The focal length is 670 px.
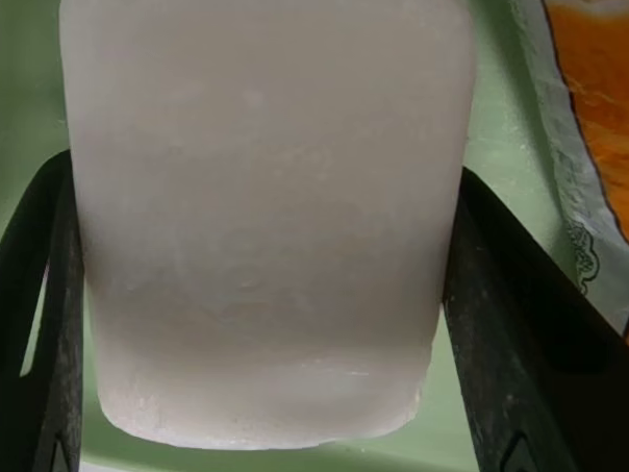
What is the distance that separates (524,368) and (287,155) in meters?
0.04

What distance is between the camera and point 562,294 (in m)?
0.10

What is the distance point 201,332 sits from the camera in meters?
0.12

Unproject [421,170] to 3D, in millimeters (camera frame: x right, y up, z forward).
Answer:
(16, 10, 109)

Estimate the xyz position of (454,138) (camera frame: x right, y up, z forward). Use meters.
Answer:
(0.021, 0.015, 0.109)

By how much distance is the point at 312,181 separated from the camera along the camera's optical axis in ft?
0.35

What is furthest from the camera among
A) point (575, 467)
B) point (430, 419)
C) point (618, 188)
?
point (430, 419)

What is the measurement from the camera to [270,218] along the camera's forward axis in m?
0.11

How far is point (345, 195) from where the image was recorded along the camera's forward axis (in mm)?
108

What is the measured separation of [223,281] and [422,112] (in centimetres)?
4.2

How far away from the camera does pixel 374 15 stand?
9.8 centimetres

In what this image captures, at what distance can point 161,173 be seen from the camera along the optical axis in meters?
0.10

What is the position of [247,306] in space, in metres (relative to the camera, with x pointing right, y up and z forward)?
(-0.012, -0.012, 0.115)

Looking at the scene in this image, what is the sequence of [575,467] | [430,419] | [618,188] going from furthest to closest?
[430,419] → [618,188] → [575,467]

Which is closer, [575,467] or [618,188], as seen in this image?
[575,467]

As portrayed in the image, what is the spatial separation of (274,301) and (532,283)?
1.56 inches

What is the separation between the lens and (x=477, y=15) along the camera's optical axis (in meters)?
0.12

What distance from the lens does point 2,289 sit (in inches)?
3.53

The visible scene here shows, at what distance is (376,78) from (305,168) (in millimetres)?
17

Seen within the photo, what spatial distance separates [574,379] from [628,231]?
0.120ft

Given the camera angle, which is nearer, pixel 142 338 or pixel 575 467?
pixel 575 467

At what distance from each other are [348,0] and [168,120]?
0.104 ft

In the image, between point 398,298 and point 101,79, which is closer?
point 101,79
